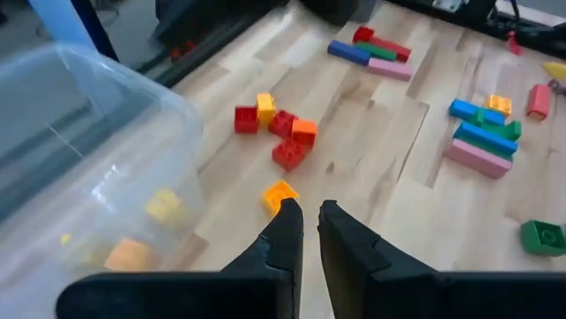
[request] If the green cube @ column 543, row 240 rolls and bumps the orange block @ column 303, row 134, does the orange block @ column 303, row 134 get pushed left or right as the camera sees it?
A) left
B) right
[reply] A) left
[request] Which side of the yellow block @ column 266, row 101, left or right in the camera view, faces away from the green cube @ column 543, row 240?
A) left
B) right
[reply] A) left
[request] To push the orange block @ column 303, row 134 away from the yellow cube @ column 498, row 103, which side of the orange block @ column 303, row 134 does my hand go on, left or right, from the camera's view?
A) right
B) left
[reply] A) right
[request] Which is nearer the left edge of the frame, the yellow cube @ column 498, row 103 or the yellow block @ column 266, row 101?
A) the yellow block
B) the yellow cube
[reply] A) the yellow block
